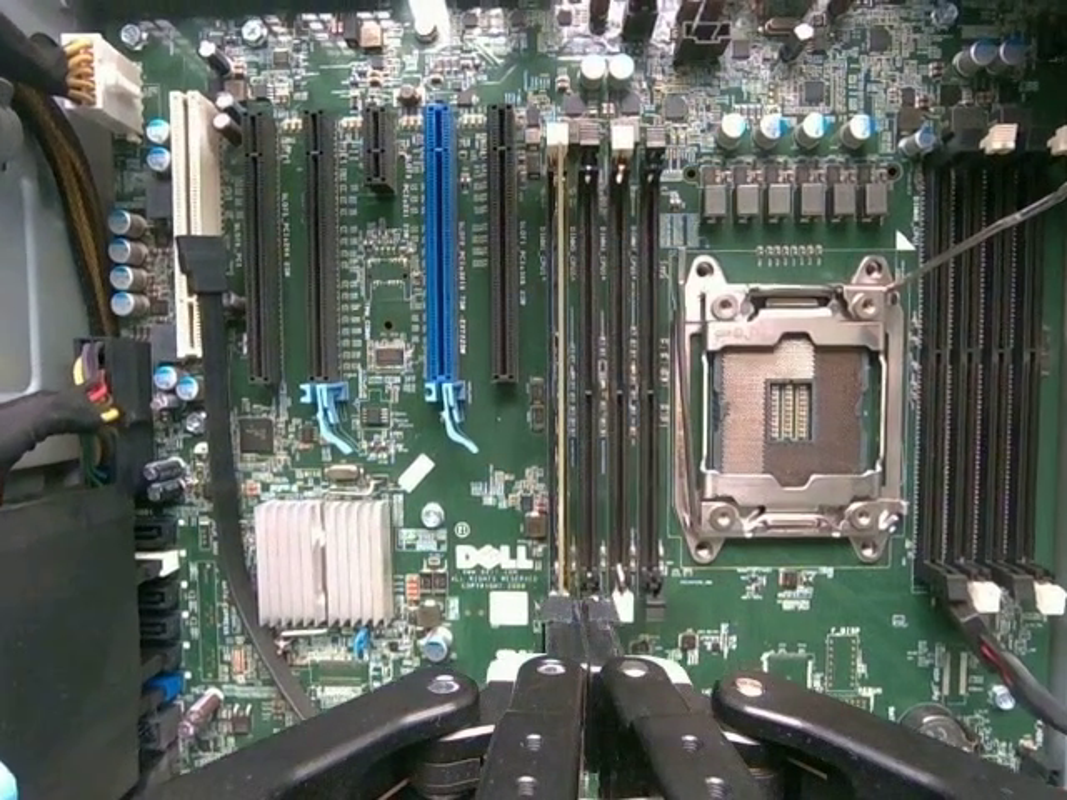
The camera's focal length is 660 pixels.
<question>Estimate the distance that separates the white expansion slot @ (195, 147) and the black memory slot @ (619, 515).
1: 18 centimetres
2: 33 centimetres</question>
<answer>1</answer>
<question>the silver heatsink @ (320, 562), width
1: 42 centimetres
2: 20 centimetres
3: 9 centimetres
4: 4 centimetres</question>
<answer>4</answer>
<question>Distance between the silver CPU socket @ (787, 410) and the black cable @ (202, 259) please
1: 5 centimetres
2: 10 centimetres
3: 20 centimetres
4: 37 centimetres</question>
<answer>3</answer>
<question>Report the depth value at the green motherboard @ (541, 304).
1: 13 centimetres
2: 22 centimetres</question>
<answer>2</answer>
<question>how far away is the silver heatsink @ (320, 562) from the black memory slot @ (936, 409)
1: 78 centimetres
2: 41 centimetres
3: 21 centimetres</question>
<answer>3</answer>
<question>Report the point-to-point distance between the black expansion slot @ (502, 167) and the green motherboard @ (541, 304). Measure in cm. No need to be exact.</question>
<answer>5 centimetres</answer>
